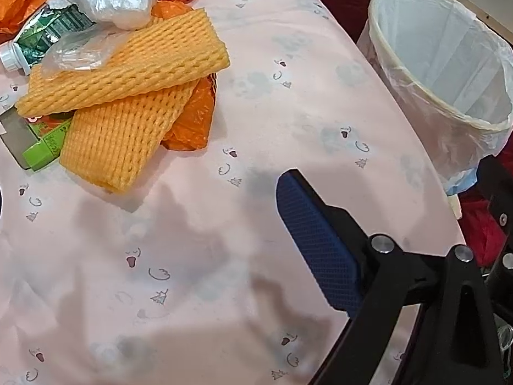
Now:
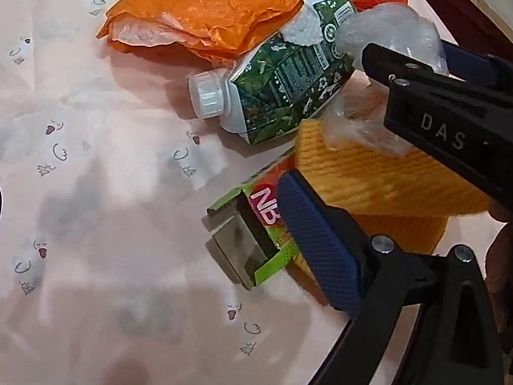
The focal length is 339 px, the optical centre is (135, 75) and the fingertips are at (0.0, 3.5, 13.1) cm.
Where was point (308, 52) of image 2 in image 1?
[75, 12]
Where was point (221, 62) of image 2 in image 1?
[12, 32]
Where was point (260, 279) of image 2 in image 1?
[32, 163]
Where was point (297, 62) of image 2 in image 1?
[65, 21]
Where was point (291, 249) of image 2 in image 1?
[51, 140]
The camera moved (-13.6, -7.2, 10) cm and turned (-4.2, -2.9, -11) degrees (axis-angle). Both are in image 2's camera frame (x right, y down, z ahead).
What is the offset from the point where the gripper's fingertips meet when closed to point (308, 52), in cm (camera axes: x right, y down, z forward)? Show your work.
In image 1: (75, 12)
Lens distortion: too large to triangulate
Depth ≈ 19.5 cm
Right of the camera ≈ 11.0 cm
Down from the camera ≈ -1.4 cm
Offset = (right, down, depth) - fingertips = (11.0, -1.4, 19.5) - (0.0, 3.5, 13.1) = (11.0, -4.9, 6.4) cm
Is that point where the fingertips would close? no
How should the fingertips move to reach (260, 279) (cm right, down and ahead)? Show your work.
In image 1: (32, 163)
Lens distortion: too large to triangulate
Depth ≈ 14.1 cm
Right of the camera ≈ 6.3 cm
Down from the camera ≈ 10.4 cm
Offset = (right, down, depth) - fingertips = (6.3, 10.4, 14.1) - (0.0, 3.5, 13.1) = (6.3, 6.9, 1.0) cm
Is that point where the fingertips would close? no
